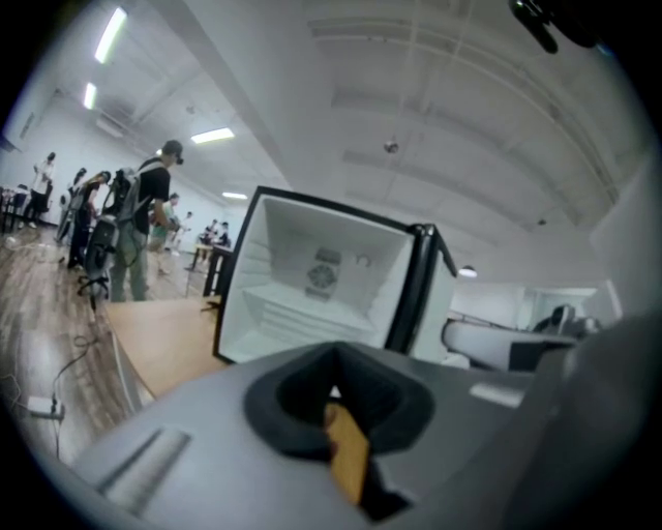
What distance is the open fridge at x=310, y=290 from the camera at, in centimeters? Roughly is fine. 52 cm
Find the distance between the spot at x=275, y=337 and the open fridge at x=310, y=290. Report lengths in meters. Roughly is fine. 0.20 m
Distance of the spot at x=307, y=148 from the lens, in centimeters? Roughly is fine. 183 cm
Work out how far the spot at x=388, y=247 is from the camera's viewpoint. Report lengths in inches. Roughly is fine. 16 in
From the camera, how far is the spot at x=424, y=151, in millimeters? 2167 mm
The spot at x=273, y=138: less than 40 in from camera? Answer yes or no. No
